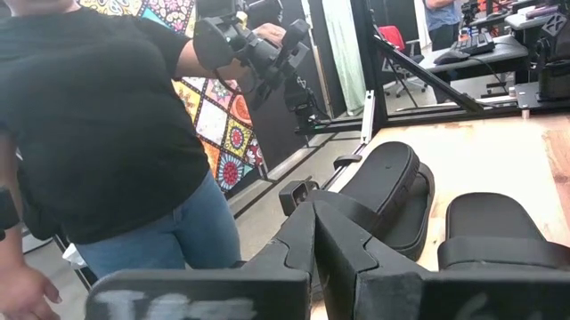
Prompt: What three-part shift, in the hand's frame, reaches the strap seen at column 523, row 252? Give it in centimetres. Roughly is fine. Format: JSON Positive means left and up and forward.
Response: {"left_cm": -17, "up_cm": -8, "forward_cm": 8}

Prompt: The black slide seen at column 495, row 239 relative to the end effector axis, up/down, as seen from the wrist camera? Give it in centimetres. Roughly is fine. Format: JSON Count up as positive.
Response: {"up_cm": -8}

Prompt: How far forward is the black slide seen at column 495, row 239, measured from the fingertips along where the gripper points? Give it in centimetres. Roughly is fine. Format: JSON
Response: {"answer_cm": 10}

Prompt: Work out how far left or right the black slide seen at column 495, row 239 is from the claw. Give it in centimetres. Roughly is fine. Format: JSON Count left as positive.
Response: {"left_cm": -16}

